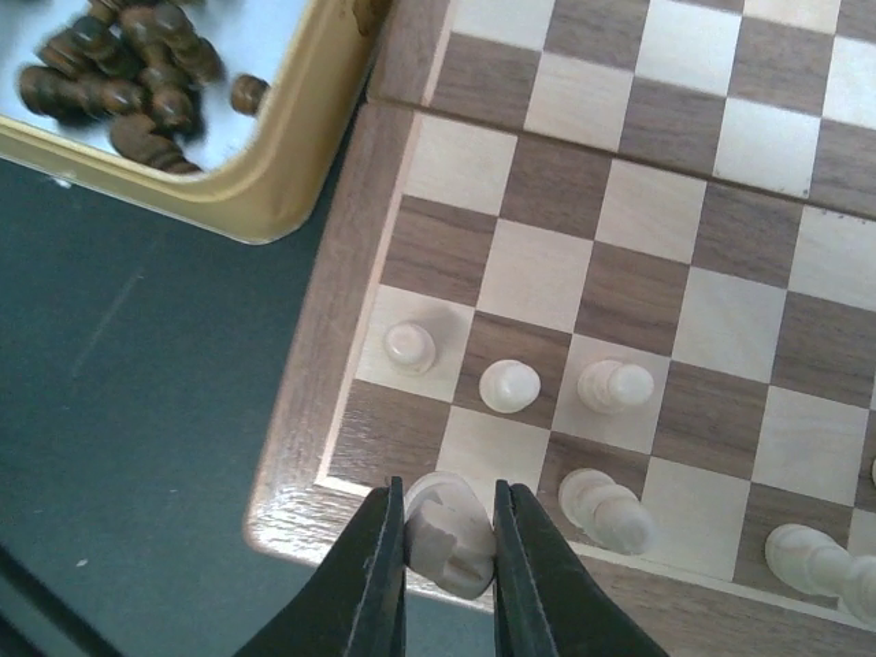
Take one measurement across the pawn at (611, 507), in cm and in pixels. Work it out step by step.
Real span ≈ 1.6 cm
Edge pixels: (587, 536), (628, 488)
Span in the image = √((628 − 587)² + (536 − 488)²) = 63 px
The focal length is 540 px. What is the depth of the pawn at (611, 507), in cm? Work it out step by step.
Depth = focal length × real span ÷ span in the image = 540 × 1.6 ÷ 63 = 13.7 cm
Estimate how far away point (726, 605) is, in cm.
15.3
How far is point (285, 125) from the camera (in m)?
0.149
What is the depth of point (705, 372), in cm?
16.1
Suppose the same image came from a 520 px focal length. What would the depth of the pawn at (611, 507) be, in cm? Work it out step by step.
Depth = focal length × real span ÷ span in the image = 520 × 1.6 ÷ 63 = 13.2 cm
